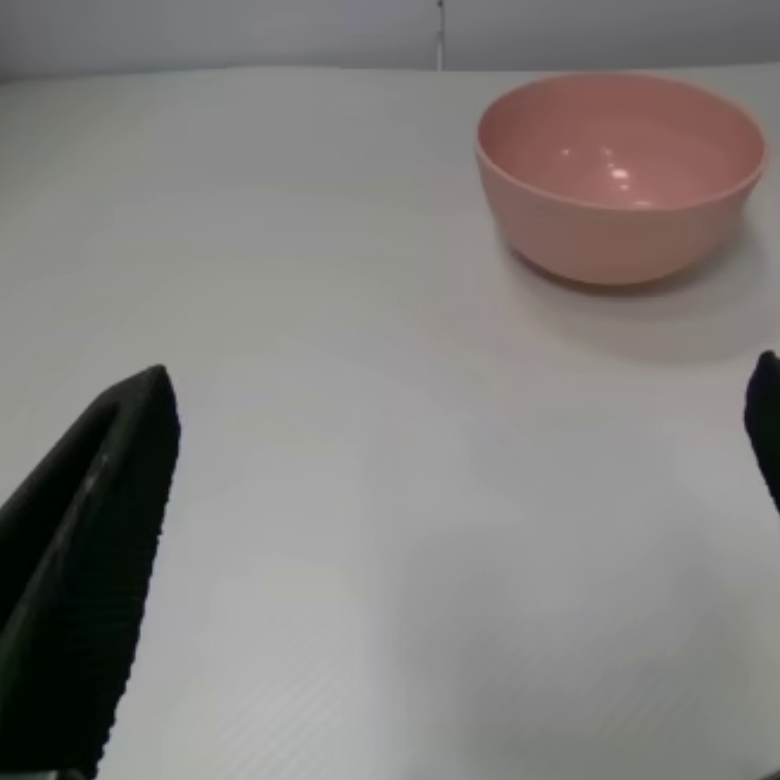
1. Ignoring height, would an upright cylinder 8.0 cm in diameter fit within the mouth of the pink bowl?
Yes.
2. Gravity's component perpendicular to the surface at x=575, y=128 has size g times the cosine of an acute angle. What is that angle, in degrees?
Around 65°.
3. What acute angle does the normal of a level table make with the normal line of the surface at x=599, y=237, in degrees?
Around 73°.
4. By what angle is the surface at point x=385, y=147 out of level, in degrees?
Around 0°.
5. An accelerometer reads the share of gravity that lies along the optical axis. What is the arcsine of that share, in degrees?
Around 44°.
